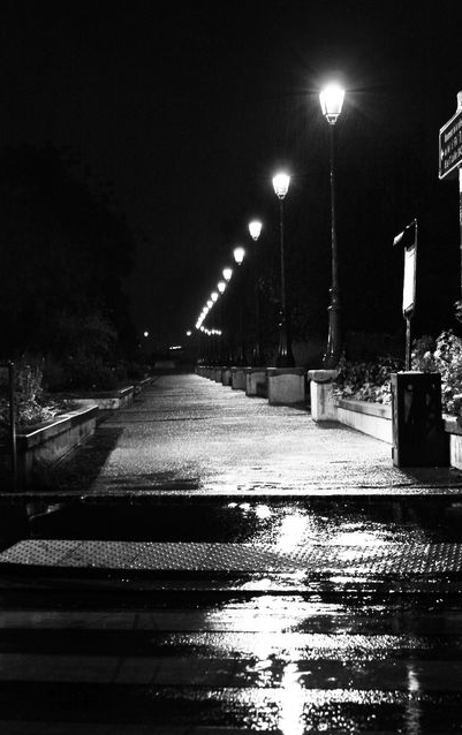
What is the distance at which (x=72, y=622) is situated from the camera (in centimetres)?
676

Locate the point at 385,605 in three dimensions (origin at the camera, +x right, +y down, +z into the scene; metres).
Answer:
(1.06, 1.63, 7.15)

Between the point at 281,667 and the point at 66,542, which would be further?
the point at 66,542

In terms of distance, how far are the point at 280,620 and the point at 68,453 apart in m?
10.5

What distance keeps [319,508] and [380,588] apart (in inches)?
134

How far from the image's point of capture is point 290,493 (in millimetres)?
11504

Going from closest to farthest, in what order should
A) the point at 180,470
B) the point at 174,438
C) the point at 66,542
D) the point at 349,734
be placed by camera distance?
1. the point at 349,734
2. the point at 66,542
3. the point at 180,470
4. the point at 174,438

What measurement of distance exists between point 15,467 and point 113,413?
1733 centimetres

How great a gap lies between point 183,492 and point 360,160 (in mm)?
41164

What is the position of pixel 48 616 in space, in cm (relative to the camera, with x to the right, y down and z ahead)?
(-121, 166, 693)

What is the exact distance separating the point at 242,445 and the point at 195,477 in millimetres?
4602

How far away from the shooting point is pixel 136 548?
883 cm

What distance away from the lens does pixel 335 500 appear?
37.0 ft

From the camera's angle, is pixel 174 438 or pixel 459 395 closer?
pixel 459 395

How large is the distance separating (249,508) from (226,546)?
7.07 ft

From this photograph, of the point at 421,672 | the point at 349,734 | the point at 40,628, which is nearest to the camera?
the point at 349,734

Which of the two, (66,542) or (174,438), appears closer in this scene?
(66,542)

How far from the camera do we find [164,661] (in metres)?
5.76

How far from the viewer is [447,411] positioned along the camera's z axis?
15328 millimetres

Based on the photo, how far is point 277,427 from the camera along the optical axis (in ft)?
71.6

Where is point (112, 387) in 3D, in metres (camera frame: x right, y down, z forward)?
(-4.22, 0.72, 37.28)

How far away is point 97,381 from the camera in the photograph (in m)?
37.3

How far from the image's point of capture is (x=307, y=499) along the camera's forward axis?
448 inches
